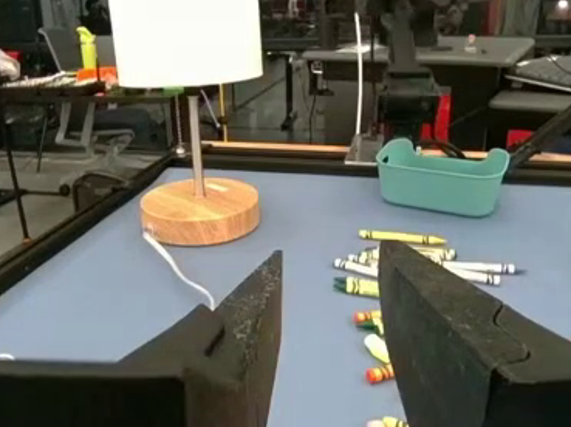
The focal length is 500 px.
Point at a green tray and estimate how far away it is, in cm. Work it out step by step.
Position in the image: (447, 184)
Endpoints: (379, 171), (499, 184)
Size in pixels = sqrt((499 - 379)**2 + (184 - 171)**2) = 121 px
True size ~ 14.0 cm
Depth = focal length * true size / size in pixels = 500 * 14.0 / 121 = 57.9 cm
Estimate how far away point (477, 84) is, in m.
1.03
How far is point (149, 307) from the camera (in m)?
0.43
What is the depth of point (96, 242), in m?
0.56
